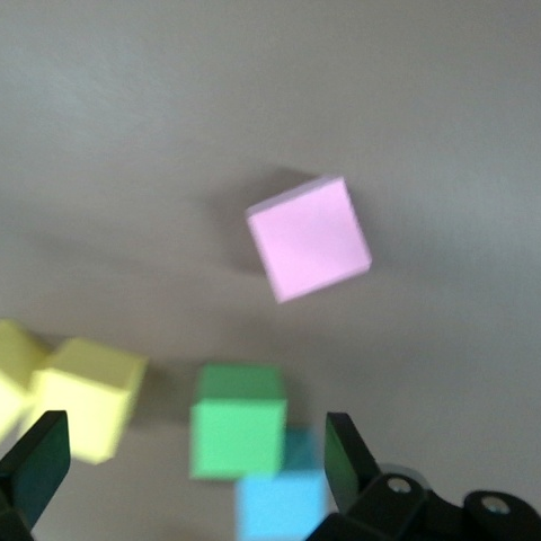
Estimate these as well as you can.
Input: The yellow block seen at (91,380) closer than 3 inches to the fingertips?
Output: nope
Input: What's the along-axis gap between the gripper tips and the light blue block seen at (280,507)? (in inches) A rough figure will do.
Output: 6 inches
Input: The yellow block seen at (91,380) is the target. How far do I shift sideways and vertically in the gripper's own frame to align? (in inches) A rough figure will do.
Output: left 3 inches and down 1 inch
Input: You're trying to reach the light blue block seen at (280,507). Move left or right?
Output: right
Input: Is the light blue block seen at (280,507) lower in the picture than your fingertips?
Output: yep
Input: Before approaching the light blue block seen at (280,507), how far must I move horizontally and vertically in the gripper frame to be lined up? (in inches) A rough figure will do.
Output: right 2 inches and down 5 inches
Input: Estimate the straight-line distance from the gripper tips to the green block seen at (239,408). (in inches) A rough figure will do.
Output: 6 inches
